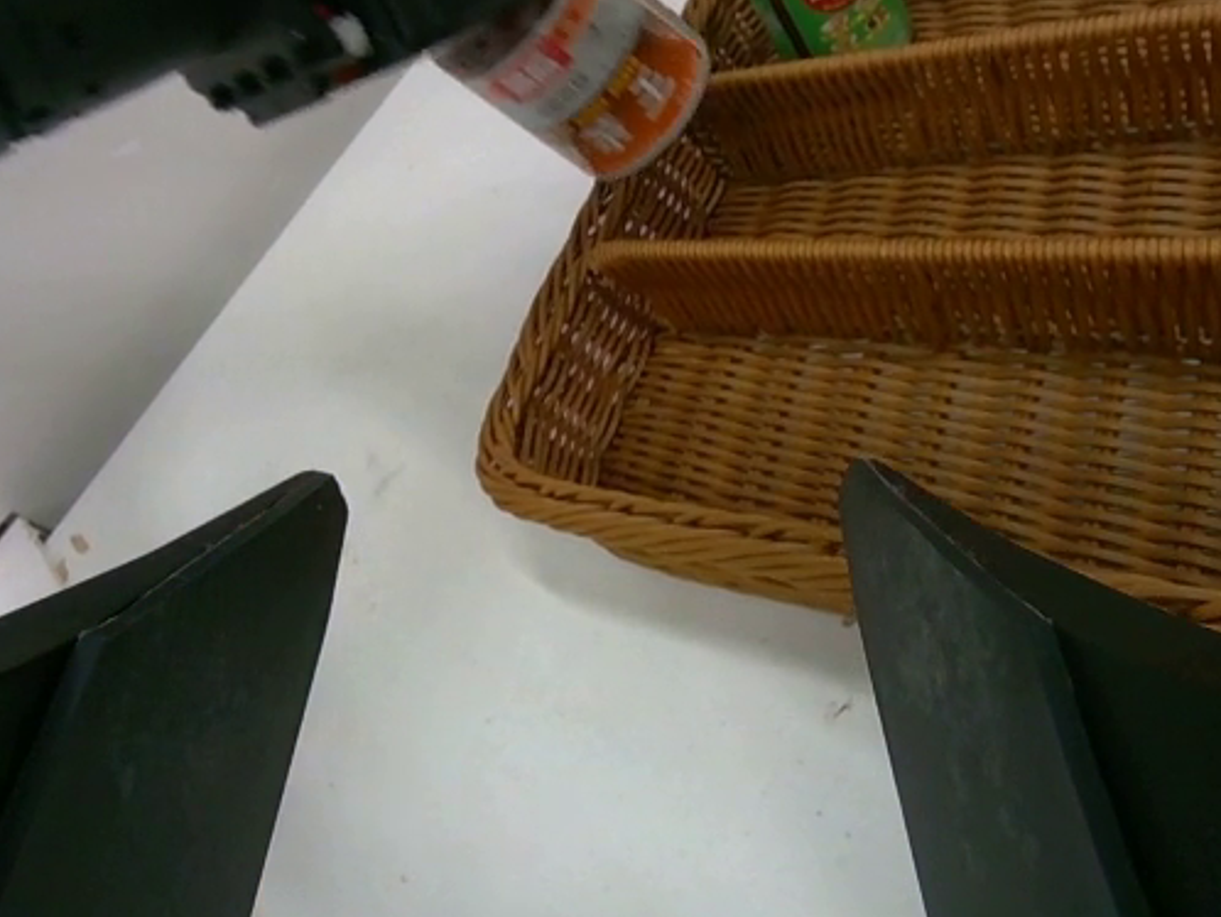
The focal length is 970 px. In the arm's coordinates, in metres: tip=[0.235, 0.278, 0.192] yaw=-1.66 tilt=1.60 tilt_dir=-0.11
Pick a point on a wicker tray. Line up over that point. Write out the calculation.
Wicker tray: pixel (697, 383)
Spot straight below the gripper: (948, 790)
Offset right in the picture ≈ -0.057 m
Offset up in the picture ≈ 0.160 m
Picture right, in the arm's axes = (cos(yaw), sin(yaw)) = (cos(-1.66), sin(-1.66)) = (-0.089, -0.996)
Picture up, in the arm's axes = (-sin(yaw), cos(yaw)) = (0.996, -0.089)
Move = offset right * picture right + offset up * picture up = -0.057 * (-0.089, -0.996) + 0.160 * (0.996, -0.089) = (0.164, 0.043) m
New position = tip + move = (0.235, 0.278) + (0.164, 0.043) = (0.399, 0.321) m
Distance to move = sqrt(0.164^2 + 0.043^2) = 0.170 m
Lined up to begin with (within 0.02 m)? 0.170 >= 0.02, so no
